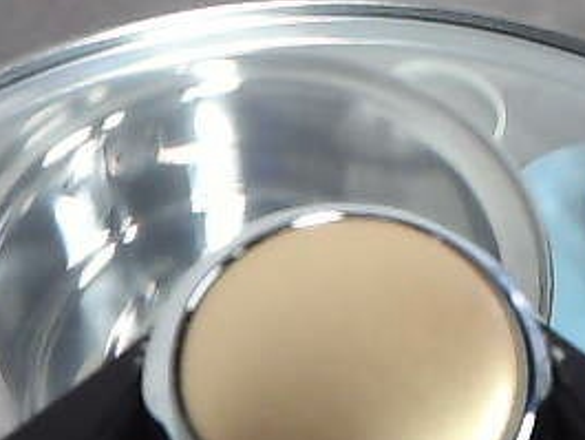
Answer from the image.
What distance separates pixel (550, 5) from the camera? 26.8 in
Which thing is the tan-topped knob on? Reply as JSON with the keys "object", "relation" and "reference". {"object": "tan-topped knob", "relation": "on", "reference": "clear, shiny lid"}
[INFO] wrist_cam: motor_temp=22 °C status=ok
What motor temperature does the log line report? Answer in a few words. 22 °C
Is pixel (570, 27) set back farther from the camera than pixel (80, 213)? yes
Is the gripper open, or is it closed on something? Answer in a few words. Closed on something
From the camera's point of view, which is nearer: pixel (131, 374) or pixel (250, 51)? pixel (131, 374)
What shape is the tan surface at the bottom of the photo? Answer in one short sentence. It is round.
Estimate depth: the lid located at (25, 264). 7.0 in
